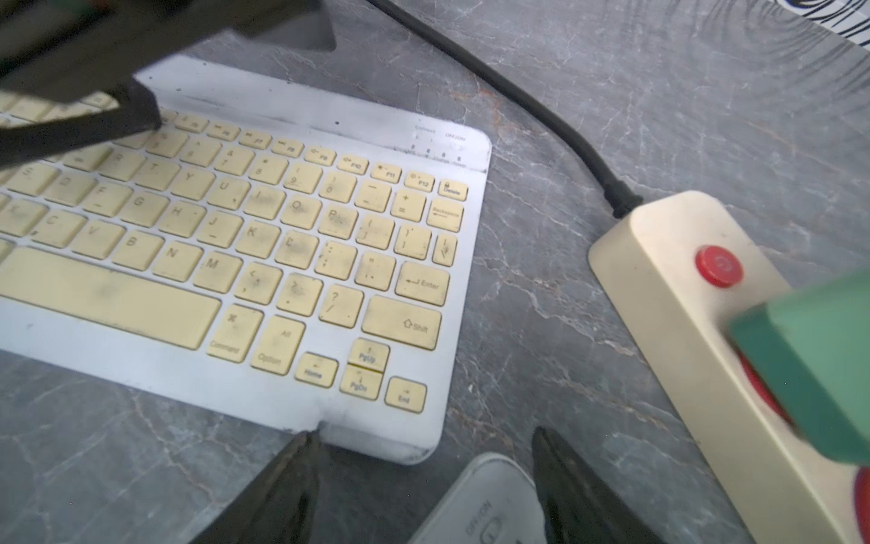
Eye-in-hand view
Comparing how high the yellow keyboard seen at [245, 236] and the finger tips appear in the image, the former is higher.
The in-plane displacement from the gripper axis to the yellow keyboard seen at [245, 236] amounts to 79 mm to the left and 41 mm up.
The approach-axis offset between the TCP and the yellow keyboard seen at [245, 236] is 60 mm.
